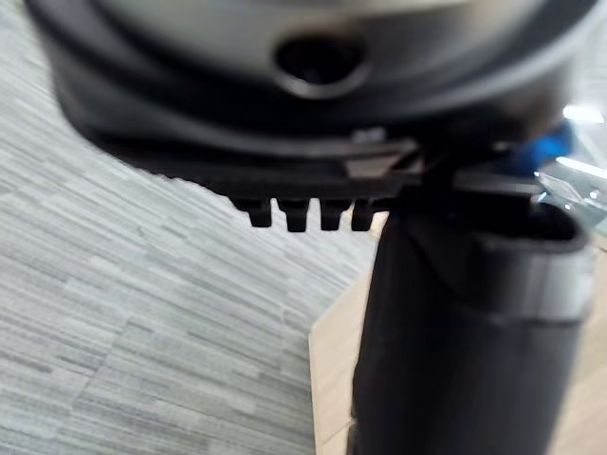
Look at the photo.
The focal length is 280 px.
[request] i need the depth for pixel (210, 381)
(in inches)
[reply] 31.7in.
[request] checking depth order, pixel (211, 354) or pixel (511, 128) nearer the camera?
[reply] Pixel (511, 128).
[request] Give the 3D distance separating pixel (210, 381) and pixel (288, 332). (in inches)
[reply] 15.6in.
